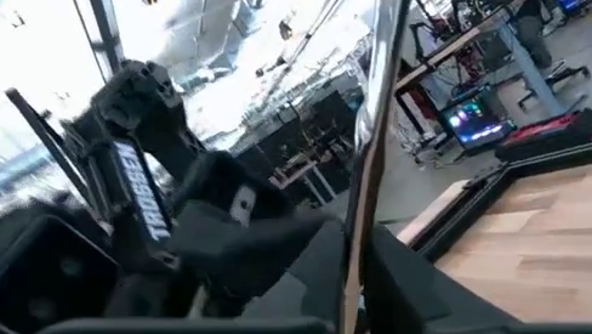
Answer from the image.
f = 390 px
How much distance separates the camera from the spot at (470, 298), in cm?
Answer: 6.3 cm
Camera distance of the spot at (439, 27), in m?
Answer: 3.474 m
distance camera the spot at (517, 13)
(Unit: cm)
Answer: 288.4 cm
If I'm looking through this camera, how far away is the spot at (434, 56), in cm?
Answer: 319.7 cm
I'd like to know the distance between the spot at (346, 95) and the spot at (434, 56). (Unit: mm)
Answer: 1872 mm
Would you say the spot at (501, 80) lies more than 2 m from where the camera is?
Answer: yes
